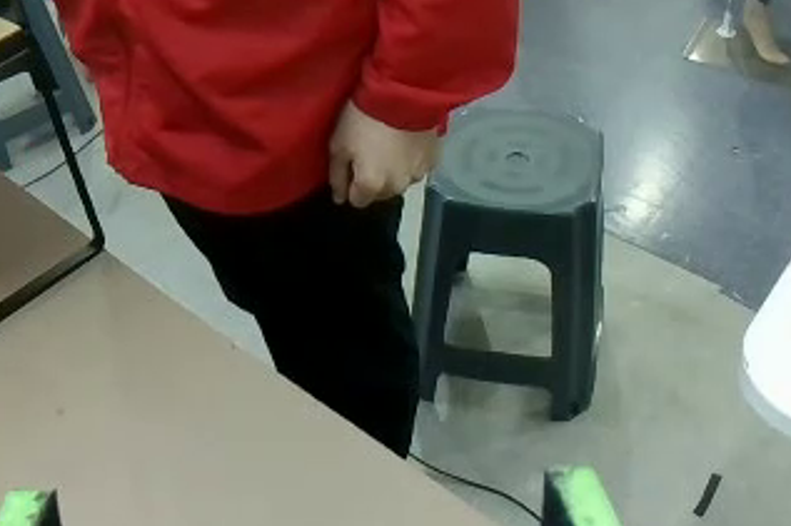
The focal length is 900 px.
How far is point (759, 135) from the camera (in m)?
1.926
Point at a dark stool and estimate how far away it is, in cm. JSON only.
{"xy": [517, 185], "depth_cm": 127.2}
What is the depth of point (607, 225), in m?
1.785
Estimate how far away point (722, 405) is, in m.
1.345
